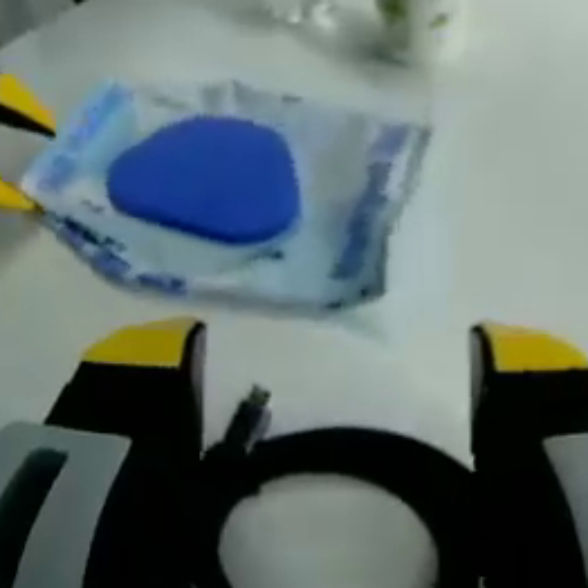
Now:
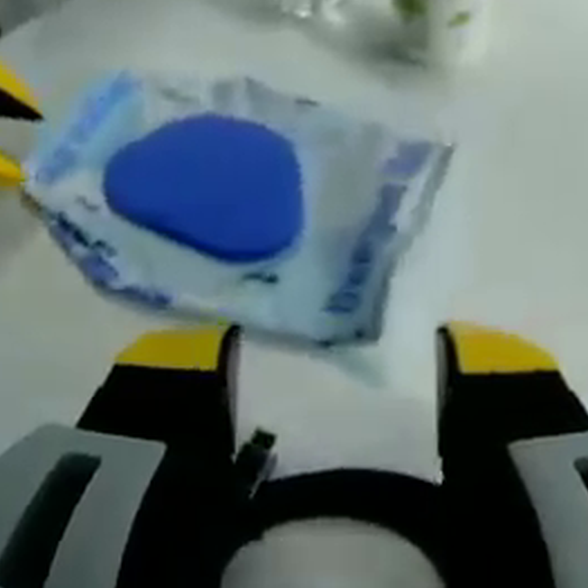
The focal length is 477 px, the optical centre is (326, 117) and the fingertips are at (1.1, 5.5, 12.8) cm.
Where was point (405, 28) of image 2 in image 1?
[388, 30]
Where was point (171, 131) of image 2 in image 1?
[168, 133]
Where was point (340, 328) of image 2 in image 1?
[346, 291]
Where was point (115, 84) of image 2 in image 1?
[108, 95]
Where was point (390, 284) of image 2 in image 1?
[388, 246]
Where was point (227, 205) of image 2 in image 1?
[227, 195]
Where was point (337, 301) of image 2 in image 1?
[341, 268]
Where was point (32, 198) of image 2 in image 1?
[37, 205]
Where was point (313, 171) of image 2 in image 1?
[304, 160]
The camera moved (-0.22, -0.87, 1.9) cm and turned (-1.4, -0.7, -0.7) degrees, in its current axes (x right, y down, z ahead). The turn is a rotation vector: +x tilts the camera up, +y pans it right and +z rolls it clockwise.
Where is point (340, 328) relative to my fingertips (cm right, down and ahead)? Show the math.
Match in image 1: (346, 291)
Lens distortion: too large to triangulate
Depth ≈ 15.7 cm
Right of the camera ≈ 0.5 cm
Down from the camera ≈ 7.5 cm
From the fingertips = (right, down, depth) − fingertips = (0.5, 7.5, 15.7) − (1.1, 5.5, 12.8) = (-0.6, 2.0, 2.9) cm
Between the fingers? no
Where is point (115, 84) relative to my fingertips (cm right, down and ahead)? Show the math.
Match in image 1: (108, 95)
Lens distortion: too large to triangulate
Depth ≈ 27.0 cm
Right of the camera ≈ -12.9 cm
Down from the camera ≈ -2.1 cm
From the fingertips = (right, down, depth) − fingertips = (-12.9, -2.1, 27.0) − (1.1, 5.5, 12.8) = (-14.0, -7.6, 14.2) cm
Between the fingers? no
